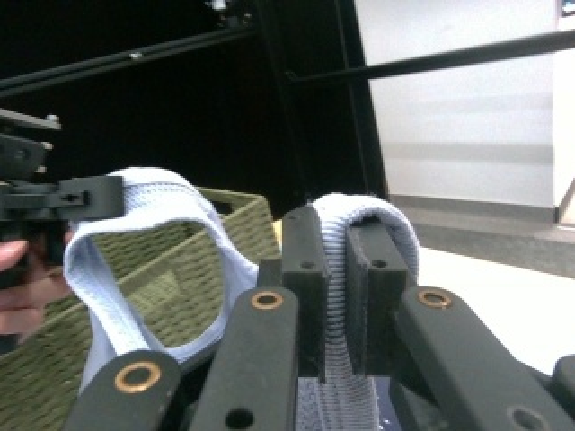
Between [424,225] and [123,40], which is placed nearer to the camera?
[123,40]

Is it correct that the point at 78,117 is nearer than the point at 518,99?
Yes

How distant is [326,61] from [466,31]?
555 millimetres

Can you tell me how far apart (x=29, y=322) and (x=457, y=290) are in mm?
423

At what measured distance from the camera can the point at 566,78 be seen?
55.73 inches

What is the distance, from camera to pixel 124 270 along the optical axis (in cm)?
65.2

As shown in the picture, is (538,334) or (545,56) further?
(545,56)

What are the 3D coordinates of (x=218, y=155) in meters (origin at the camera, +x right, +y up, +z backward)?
(-0.267, 0.233, -1.516)

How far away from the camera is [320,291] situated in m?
0.077

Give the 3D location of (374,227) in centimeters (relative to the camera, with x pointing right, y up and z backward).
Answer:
(2.2, -0.3, -9.8)

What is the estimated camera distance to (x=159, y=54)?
1.191 metres

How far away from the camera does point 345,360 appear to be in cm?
9.2

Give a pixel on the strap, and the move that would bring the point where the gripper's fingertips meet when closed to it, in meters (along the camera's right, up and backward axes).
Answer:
(180,261), offset (-0.129, -0.045, -0.325)

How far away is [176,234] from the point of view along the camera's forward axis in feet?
2.323

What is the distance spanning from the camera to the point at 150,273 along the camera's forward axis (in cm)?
41.5

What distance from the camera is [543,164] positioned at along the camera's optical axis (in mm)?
1486

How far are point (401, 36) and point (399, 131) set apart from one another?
1.387 feet

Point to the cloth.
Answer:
(360, 216)

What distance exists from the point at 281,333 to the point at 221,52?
5.057 feet
